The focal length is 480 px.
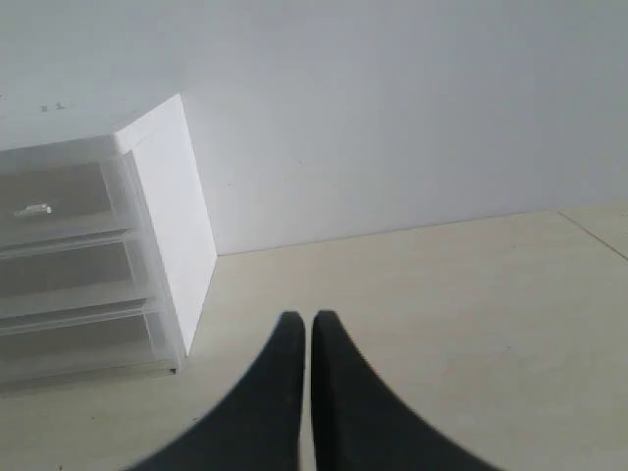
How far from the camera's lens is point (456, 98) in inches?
24.52

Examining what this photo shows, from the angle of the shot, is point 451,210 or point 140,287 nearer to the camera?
point 140,287

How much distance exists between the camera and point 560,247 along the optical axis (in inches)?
23.19

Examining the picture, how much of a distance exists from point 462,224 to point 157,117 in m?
0.433

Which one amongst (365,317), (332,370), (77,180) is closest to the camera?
(332,370)

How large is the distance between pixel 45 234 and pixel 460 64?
1.639 ft

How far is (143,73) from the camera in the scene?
59.5 cm

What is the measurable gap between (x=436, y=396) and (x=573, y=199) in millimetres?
436

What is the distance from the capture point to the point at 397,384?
0.408 m

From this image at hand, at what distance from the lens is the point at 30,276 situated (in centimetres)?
44.8

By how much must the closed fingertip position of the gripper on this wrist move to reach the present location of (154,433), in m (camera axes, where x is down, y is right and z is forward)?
(0.145, -0.128, 0.277)

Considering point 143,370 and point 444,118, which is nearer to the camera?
point 143,370

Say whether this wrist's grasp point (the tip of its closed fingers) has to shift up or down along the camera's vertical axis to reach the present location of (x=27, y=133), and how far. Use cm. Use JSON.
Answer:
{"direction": "up", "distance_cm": 11.1}

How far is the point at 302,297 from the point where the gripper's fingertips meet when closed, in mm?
446

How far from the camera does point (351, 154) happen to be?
0.646m

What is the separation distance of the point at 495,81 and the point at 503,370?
14.68 inches

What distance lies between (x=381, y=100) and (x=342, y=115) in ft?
0.170

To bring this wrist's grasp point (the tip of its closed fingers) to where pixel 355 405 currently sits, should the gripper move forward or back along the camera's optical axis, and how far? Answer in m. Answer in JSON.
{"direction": "back", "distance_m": 0.044}

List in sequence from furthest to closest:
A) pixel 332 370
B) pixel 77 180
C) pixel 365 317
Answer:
pixel 365 317 → pixel 77 180 → pixel 332 370

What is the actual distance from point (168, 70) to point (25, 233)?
10.41 inches

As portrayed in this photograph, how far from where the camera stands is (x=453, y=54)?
0.601 metres

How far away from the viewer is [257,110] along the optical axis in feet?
2.026

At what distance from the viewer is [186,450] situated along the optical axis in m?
0.061

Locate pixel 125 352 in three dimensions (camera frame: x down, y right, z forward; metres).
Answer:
(0.134, -0.184, 0.478)

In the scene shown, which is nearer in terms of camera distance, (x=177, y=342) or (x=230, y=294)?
(x=177, y=342)

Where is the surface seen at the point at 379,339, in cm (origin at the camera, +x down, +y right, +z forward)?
(11.9, 6.4, 46.9)

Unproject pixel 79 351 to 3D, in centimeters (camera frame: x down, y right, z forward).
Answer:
(13.3, -22.8, 47.9)
